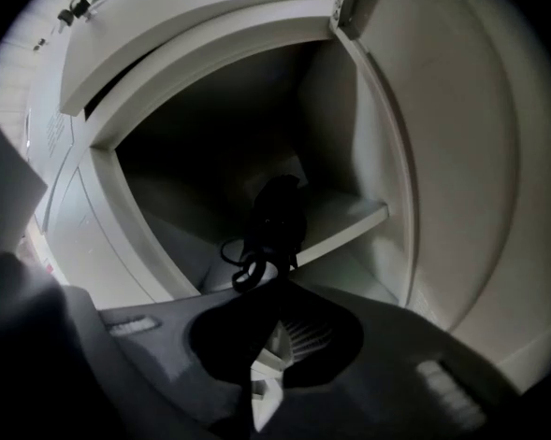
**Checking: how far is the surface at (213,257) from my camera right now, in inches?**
10.2

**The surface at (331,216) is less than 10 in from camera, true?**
yes

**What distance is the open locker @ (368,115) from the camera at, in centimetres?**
11.4

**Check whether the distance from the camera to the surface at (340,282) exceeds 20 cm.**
yes

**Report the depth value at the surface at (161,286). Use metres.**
0.107

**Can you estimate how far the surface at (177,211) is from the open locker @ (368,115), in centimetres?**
30.3

